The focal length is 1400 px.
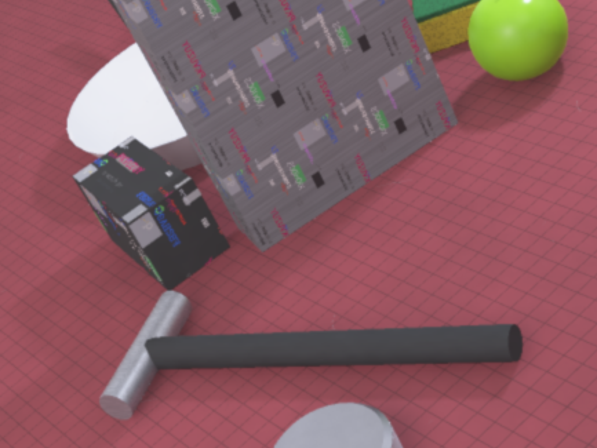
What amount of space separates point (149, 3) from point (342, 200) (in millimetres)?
240

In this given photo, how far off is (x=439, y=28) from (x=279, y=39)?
0.783 ft

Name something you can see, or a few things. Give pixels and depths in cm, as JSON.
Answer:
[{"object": "hammer", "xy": [292, 349], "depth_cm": 97.9}, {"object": "box", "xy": [152, 212], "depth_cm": 110.6}]

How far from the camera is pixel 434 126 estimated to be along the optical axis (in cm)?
115.2

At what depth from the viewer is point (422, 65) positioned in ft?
3.688

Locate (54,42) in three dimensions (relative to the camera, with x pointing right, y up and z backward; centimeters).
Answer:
(-28.6, 21.3, -164.7)

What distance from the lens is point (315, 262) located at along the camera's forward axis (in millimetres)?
1089

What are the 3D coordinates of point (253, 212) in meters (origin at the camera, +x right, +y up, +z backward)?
(-0.036, 0.009, -1.110)

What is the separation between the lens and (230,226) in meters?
1.178

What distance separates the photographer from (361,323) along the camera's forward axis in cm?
100.7

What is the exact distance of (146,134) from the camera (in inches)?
53.60

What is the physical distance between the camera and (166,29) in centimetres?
102.0

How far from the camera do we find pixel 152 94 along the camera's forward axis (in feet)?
4.675
